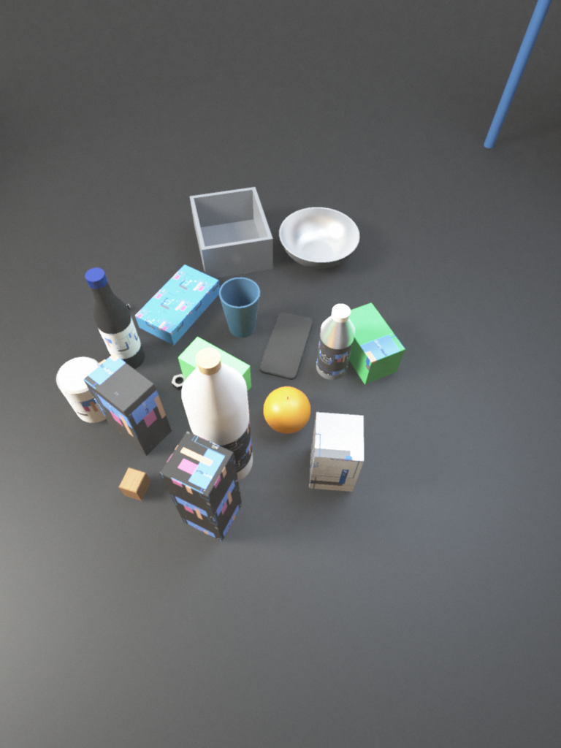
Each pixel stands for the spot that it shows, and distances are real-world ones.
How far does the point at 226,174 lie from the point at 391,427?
2.675ft

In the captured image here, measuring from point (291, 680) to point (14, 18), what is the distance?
2.236m

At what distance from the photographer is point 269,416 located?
860 millimetres

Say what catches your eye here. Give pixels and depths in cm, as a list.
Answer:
- box (373, 345): 91.9 cm

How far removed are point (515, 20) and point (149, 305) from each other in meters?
1.807

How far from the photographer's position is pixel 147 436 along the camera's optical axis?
2.754 ft

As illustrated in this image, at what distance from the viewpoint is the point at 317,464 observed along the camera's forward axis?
762 millimetres

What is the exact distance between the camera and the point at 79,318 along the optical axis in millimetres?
1042

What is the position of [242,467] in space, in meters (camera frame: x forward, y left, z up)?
(0.819, 0.061, -0.153)

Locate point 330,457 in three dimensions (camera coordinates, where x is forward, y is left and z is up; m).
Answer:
(0.738, -0.074, -0.123)

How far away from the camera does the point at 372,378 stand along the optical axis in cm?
95.6

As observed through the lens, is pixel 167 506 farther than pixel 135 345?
No

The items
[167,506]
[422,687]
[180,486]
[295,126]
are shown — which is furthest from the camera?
[295,126]

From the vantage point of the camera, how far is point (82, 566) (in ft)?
2.541

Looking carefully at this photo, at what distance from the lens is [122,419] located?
789mm

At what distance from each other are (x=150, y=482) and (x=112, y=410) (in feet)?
0.482

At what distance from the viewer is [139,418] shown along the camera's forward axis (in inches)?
30.98

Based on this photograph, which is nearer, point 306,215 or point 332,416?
point 332,416
